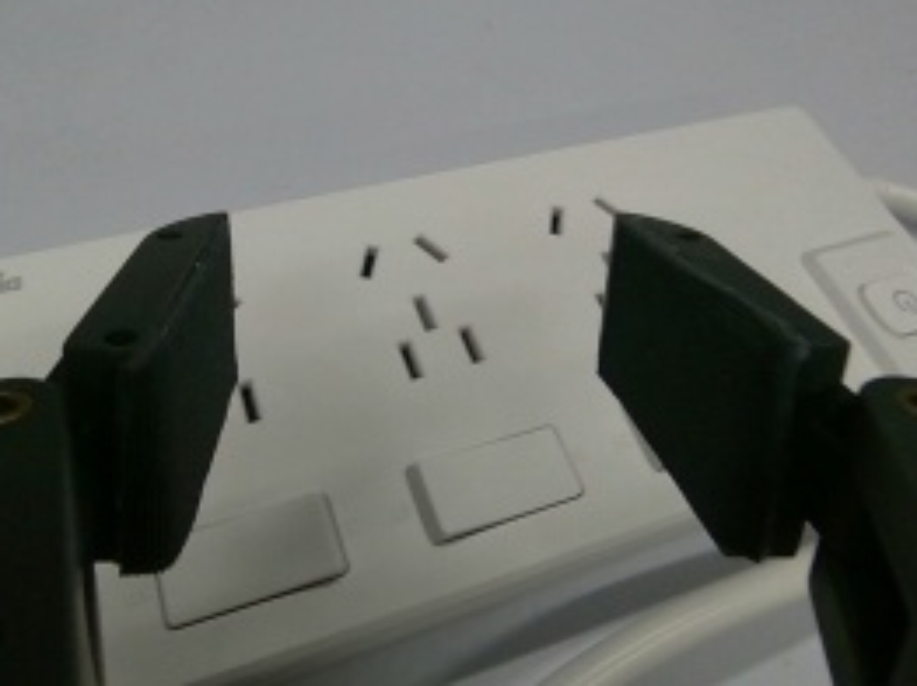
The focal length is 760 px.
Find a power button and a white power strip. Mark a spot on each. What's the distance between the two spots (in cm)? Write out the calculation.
Power button: pixel (904, 302), depth ≈ 16.3 cm
White power strip: pixel (435, 474), depth ≈ 13.3 cm
Offset across the image ≈ 10.8 cm
Depth offset = 16.3 − 13.3 = 3.0 cm
Distance = √(offset across the image² + depth offset²) = √(10.8² + 3.0²) = 11.2 cm
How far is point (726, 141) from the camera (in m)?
0.188
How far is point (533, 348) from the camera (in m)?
0.150
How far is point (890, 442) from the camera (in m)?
0.065
